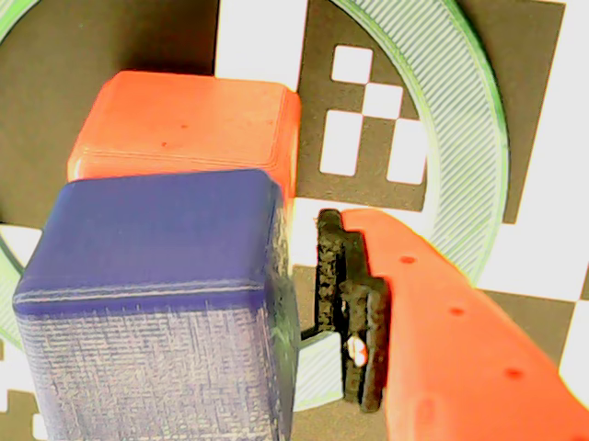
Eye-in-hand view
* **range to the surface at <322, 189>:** 21.3 centimetres
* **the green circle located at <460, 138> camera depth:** 20.2 centimetres
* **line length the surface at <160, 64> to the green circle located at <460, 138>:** 10.3 centimetres
